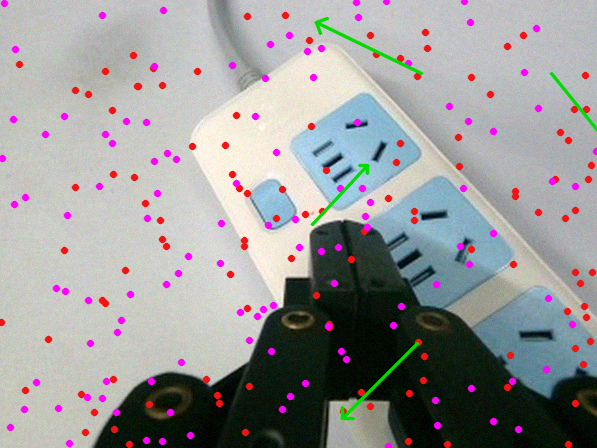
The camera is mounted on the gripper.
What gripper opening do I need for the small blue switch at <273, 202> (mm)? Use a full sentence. A grasp on the small blue switch at <273, 202> requires a jaw opening of about 11 millimeters.
